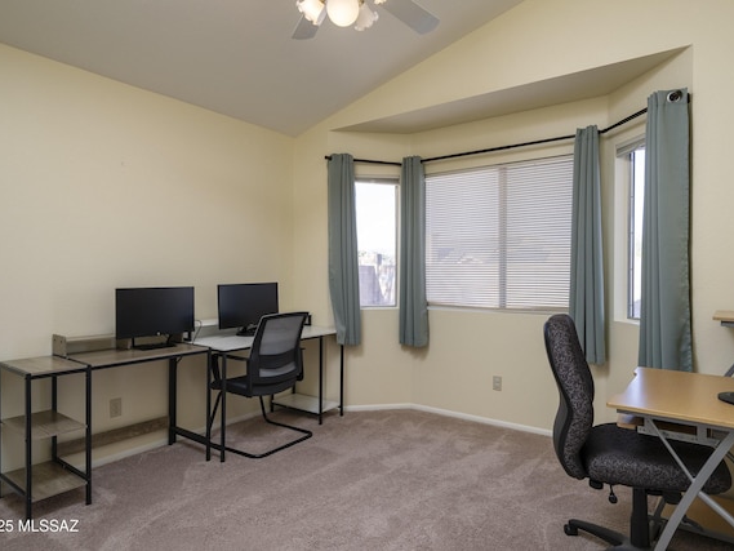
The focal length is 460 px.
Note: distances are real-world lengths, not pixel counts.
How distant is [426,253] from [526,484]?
2.15 meters

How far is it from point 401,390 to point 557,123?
2.70 meters

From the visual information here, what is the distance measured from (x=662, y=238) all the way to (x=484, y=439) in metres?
1.94

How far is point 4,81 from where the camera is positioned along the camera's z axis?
271 cm

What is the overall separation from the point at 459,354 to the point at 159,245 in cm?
264

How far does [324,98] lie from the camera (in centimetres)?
396

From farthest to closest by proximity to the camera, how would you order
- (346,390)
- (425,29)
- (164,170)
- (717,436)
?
(346,390) > (164,170) > (425,29) > (717,436)

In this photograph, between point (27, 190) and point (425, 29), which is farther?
point (27, 190)

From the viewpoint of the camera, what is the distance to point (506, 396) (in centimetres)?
381

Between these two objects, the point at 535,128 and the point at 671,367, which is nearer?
the point at 671,367

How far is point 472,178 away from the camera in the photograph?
4.04 m

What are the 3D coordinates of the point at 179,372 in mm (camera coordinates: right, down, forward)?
(-1470, 762, 3634)

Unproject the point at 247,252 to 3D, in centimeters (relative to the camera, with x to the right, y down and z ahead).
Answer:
(-108, -21, 414)

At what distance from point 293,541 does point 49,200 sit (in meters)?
2.49

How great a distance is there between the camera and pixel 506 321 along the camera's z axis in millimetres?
3805

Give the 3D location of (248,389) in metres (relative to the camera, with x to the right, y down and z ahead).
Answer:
(-0.84, 0.81, 3.26)

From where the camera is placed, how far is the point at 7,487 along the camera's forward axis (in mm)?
2709

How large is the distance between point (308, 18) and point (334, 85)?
70.0 inches

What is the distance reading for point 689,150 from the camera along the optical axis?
8.47 feet

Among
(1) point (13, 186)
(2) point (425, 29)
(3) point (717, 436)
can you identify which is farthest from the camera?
(1) point (13, 186)

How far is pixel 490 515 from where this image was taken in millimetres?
2430

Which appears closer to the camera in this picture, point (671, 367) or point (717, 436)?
point (717, 436)

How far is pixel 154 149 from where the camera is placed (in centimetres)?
345
